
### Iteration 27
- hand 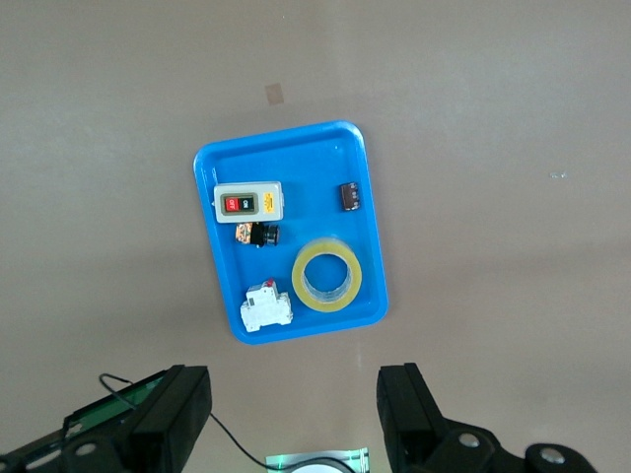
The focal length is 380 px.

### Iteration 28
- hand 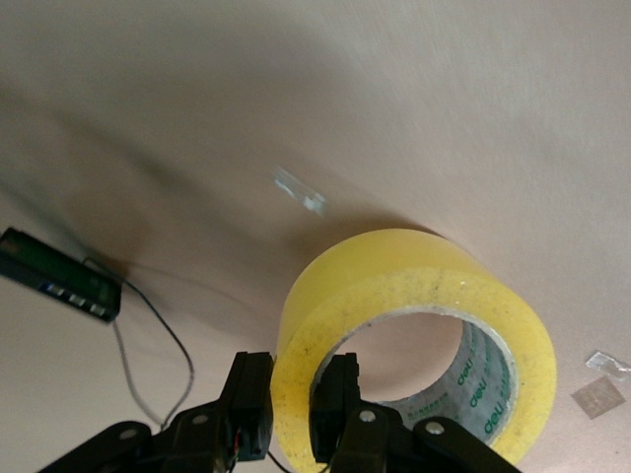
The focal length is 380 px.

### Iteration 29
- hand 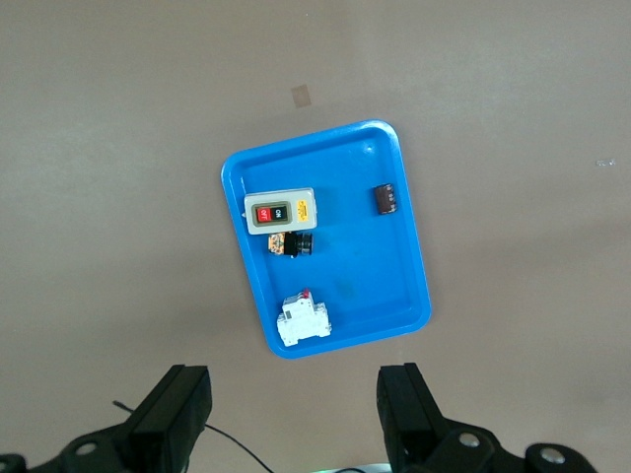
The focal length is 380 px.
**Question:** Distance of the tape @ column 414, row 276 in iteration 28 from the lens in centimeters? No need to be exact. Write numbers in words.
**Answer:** twelve centimetres

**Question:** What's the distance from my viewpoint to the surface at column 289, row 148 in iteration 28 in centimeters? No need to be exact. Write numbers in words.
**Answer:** eighteen centimetres

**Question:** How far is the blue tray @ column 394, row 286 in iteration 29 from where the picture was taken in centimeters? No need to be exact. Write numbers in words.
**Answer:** sixty-two centimetres

